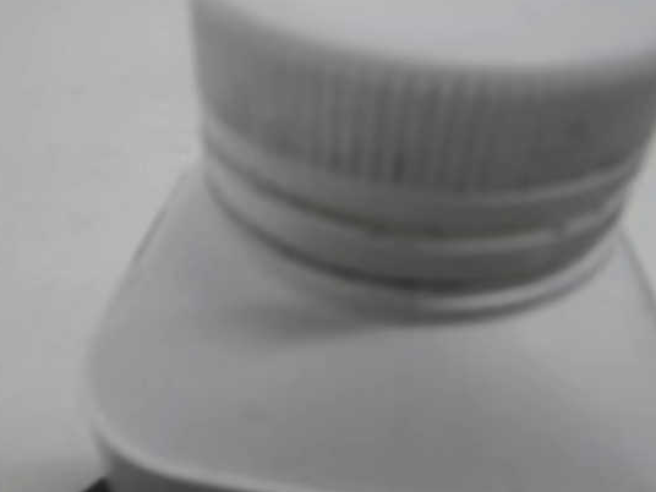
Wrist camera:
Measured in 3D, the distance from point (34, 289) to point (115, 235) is 0.03 m.
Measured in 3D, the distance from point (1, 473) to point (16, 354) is 0.03 m.
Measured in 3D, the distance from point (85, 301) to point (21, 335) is 0.02 m.
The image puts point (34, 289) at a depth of 0.18 m.
